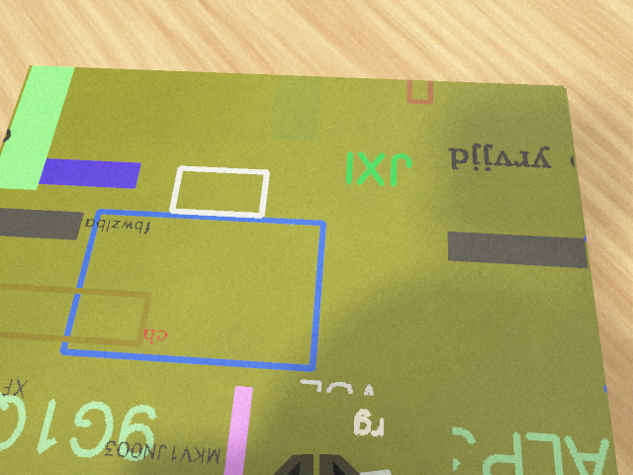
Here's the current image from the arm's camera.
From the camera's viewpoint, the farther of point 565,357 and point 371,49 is point 371,49.
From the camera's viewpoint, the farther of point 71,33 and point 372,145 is point 71,33.
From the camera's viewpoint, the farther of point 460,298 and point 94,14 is point 94,14.
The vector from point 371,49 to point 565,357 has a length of 111 mm.
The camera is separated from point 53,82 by 169 mm.
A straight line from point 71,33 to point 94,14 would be 10 mm long.
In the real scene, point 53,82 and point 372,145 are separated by 94 mm, point to point.
